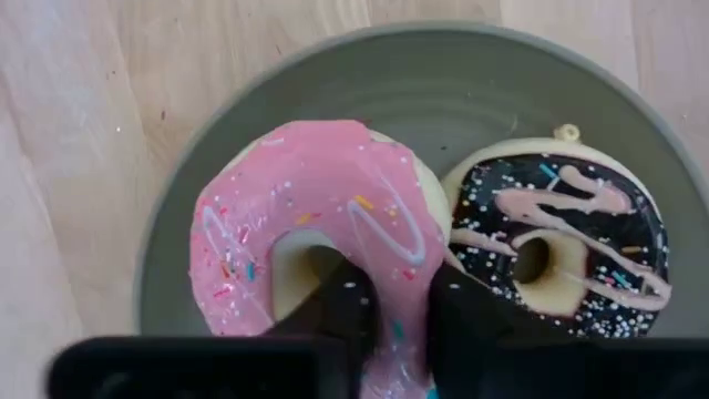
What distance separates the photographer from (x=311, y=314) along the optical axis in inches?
2.61

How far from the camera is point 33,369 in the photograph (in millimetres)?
147

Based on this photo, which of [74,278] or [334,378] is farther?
[74,278]

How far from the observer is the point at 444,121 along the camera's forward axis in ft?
0.403

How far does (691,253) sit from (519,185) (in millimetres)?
75

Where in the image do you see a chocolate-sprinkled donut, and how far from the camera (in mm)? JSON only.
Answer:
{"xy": [565, 249], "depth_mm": 113}

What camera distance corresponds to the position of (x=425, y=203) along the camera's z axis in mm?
84

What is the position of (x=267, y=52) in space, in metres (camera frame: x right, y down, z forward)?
(-0.032, -0.054, 0.129)

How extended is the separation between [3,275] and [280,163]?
0.141 metres

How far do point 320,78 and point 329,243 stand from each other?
2.43 inches

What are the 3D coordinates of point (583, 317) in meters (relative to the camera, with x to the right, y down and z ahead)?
(0.070, 0.036, 0.109)

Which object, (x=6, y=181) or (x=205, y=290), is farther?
(x=6, y=181)

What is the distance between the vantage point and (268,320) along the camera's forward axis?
95 mm

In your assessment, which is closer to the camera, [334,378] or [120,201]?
[334,378]

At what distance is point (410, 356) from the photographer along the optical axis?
0.088 meters

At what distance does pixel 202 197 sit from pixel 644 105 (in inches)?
5.70

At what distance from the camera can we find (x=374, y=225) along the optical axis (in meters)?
0.083

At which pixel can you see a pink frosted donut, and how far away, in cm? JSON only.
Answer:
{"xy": [321, 211], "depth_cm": 8.6}

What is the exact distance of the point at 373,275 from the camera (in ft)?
0.280
